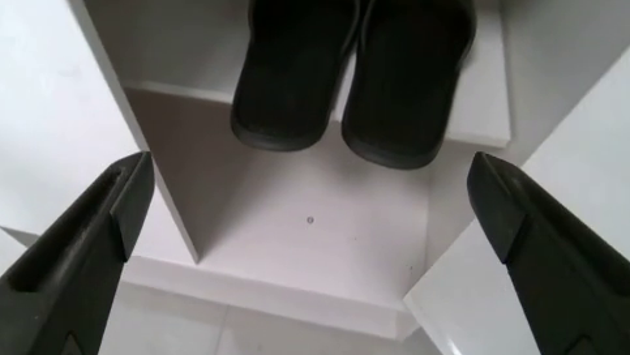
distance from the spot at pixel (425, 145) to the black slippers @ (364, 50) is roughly 8.0 centimetres
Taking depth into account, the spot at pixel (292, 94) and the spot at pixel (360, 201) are 21.6 centimetres apart.
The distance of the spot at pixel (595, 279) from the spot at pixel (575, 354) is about 1.5 centimetres.
